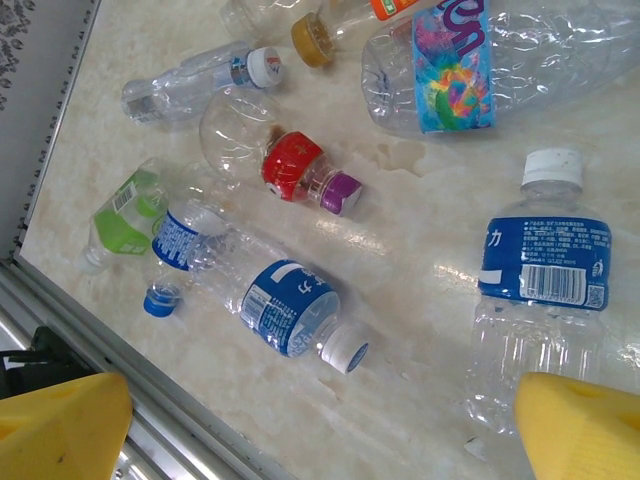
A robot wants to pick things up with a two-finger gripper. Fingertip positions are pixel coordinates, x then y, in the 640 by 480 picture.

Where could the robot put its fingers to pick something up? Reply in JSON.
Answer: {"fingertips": [[461, 282], [631, 308]]}

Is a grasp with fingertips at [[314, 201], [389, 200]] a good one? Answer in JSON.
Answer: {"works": false, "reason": "finger_hits_object"}

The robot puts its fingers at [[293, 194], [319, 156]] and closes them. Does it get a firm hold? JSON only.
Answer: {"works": false, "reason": "too_narrow"}

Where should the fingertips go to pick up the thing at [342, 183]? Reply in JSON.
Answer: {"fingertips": [[280, 213], [333, 134]]}

